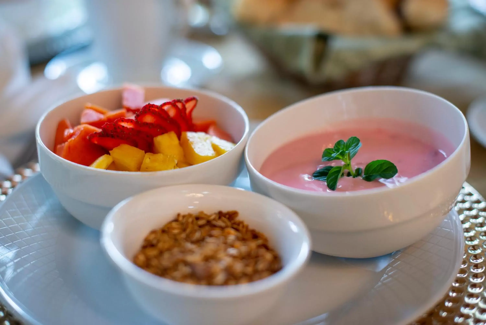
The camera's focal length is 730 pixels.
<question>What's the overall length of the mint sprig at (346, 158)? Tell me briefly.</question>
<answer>Probably 4.4cm.</answer>
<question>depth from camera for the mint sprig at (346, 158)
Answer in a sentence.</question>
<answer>I'd estimate 40.2cm.</answer>
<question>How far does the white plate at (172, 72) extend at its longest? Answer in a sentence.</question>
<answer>My estimate is 17.2cm.</answer>
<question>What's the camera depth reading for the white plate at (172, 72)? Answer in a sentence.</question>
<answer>It's 70.8cm away.</answer>
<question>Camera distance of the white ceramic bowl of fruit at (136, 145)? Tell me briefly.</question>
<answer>41.6cm.</answer>
